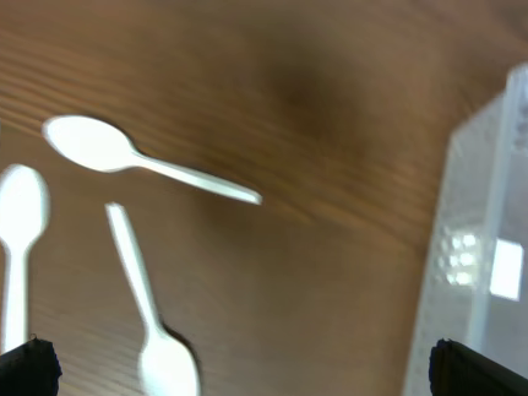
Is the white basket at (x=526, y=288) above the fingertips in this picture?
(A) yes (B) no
A
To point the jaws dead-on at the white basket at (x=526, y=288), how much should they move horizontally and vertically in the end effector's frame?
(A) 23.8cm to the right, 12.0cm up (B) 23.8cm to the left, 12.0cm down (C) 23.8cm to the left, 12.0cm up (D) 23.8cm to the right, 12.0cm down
D
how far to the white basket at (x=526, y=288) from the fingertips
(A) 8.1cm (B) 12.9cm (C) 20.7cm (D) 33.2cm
D
